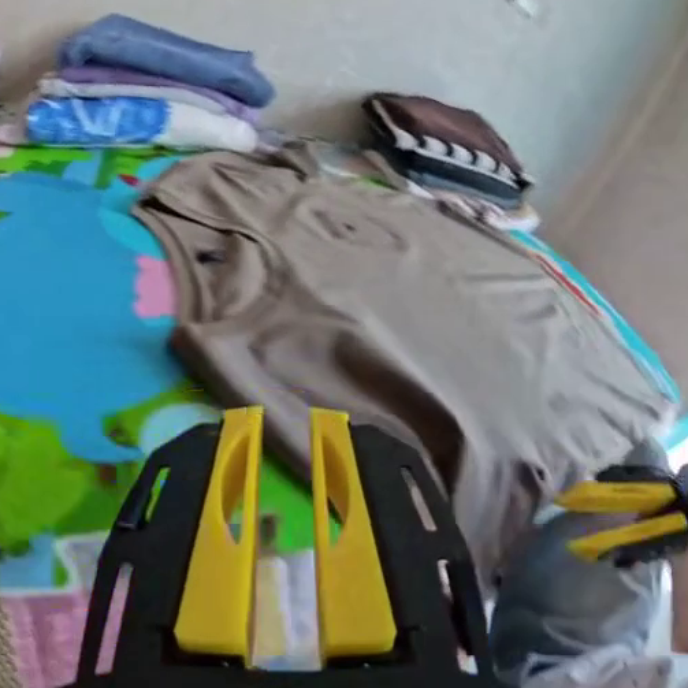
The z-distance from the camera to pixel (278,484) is 257 millimetres.
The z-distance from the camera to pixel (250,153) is 726 millimetres.
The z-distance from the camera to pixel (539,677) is 352 millimetres.
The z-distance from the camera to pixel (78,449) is 205 millimetres.
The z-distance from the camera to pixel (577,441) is 448 millimetres.
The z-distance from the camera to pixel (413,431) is 335 millimetres.
